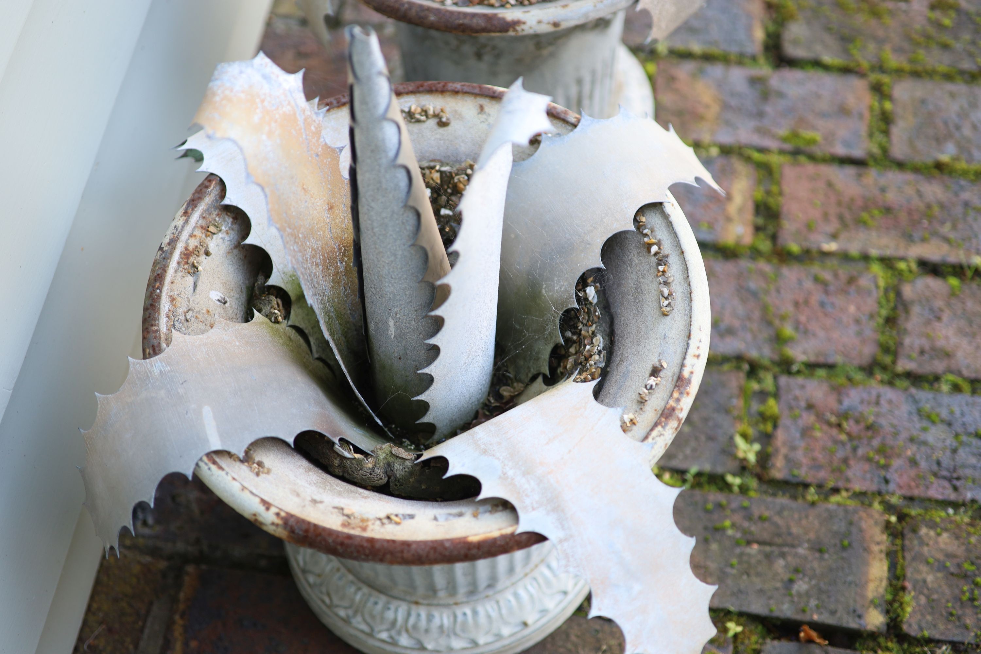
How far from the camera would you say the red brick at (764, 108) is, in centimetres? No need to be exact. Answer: 127
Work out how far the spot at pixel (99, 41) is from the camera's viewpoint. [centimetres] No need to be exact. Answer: 91
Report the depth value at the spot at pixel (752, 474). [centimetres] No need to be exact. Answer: 106
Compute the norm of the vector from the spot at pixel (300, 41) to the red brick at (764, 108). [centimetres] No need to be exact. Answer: 49
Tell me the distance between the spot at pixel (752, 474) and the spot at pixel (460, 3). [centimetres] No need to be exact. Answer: 46
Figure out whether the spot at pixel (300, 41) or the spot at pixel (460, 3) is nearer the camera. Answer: spot at pixel (460, 3)
